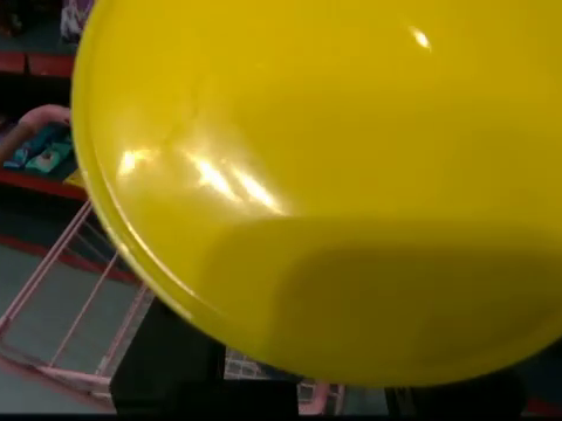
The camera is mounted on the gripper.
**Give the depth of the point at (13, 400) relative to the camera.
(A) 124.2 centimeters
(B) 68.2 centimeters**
A

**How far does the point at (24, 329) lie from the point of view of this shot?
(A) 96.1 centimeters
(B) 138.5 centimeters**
B

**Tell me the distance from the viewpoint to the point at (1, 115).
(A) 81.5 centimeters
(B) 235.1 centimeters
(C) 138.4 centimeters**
C

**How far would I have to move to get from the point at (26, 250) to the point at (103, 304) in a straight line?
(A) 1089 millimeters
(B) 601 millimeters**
B

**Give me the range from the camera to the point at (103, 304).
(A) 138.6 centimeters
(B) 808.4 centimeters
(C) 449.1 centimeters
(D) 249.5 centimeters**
A

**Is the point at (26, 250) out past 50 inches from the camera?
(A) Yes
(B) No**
A

